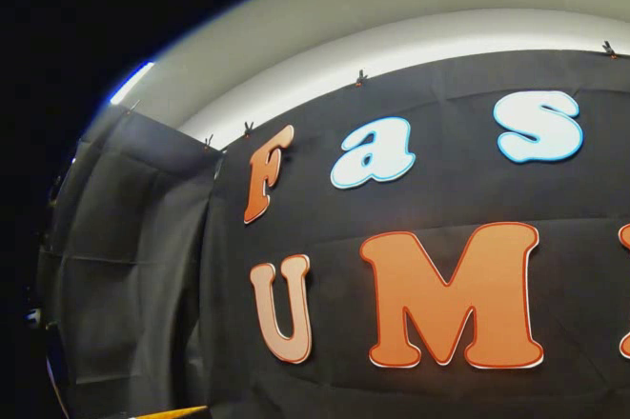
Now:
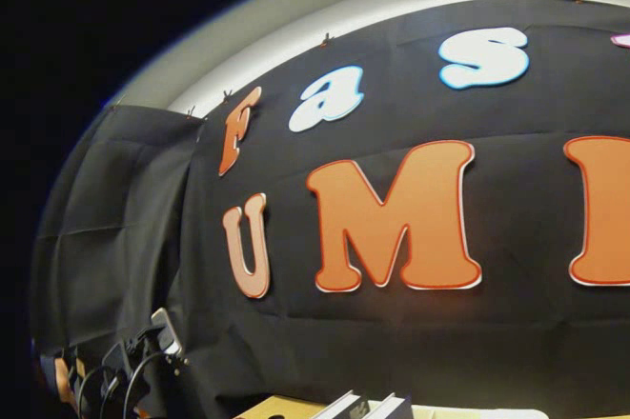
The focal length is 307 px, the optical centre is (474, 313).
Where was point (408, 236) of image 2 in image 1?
[473, 318]
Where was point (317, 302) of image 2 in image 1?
[369, 374]
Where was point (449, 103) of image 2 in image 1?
[508, 177]
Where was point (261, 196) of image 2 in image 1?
[303, 258]
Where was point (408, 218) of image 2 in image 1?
[474, 300]
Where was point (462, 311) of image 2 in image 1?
[522, 387]
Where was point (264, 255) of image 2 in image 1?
[305, 321]
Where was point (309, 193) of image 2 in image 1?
[362, 263]
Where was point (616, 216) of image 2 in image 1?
out of view
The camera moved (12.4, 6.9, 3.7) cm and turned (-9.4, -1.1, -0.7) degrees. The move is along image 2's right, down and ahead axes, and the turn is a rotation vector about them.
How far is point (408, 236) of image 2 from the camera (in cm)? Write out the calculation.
In image 1: (473, 318)
Lens distortion: too large to triangulate
Depth by eye ≈ 51.0 cm
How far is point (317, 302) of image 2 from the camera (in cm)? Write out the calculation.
In image 1: (369, 374)
Lens distortion: too large to triangulate
Depth by eye ≈ 60.3 cm
